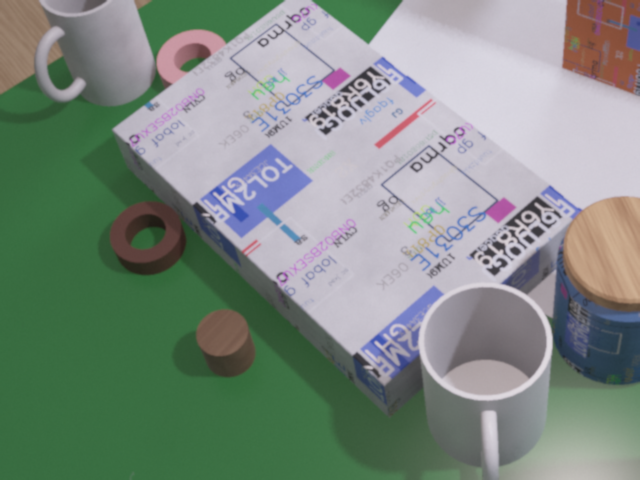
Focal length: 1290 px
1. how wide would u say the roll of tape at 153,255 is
5.4 cm
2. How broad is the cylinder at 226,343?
3.6 cm
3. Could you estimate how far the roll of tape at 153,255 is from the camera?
96.9 cm
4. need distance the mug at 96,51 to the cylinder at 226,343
27.3 cm
